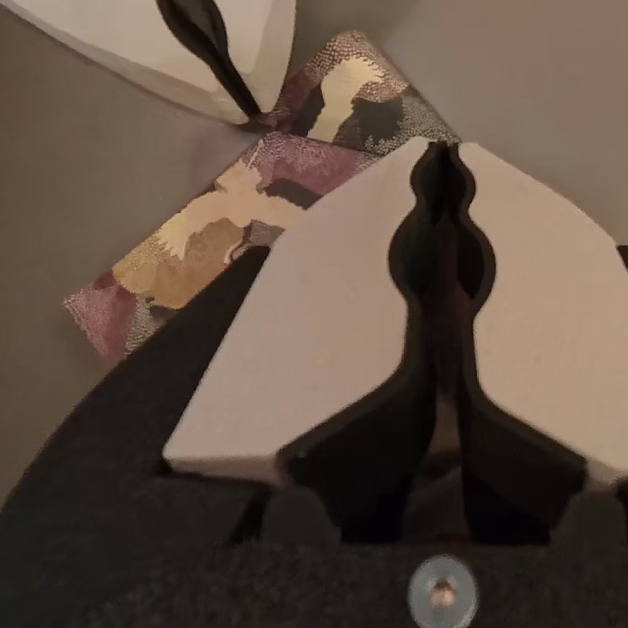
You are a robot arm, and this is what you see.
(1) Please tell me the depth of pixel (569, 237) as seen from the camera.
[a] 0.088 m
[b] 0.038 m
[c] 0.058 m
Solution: a
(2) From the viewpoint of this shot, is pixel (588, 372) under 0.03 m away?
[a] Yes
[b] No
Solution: b
